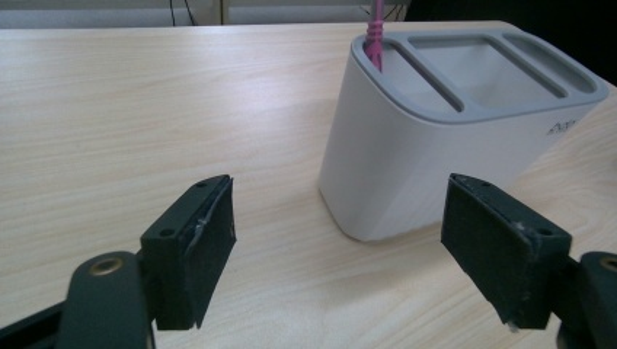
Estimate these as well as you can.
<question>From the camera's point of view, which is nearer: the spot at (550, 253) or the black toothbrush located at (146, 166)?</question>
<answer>Black toothbrush not found</answer>
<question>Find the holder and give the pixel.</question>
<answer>(437, 153)</answer>
